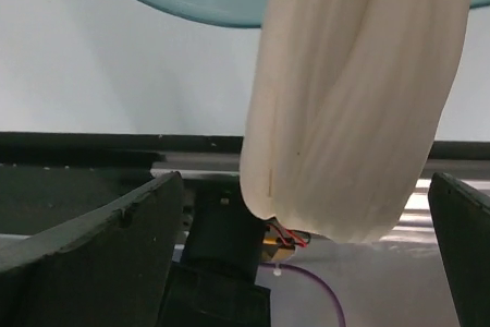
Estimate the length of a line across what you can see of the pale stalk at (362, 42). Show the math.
True size ≈ 5.3 cm
Opposite edges: (264, 23), (459, 61)
Size in pixels = √((459 - 264)² + (61 - 23)²) = 199 px
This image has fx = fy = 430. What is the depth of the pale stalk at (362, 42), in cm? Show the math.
Depth = focal length × true size / size in pixels = 430 × 5.3 / 199 = 11.5 cm
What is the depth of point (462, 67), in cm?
25.3
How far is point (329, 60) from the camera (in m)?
0.112
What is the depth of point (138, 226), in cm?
11.0
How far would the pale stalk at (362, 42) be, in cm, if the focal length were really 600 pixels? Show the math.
Depth = focal length × true size / size in pixels = 600 × 5.3 / 199 = 16.0 cm
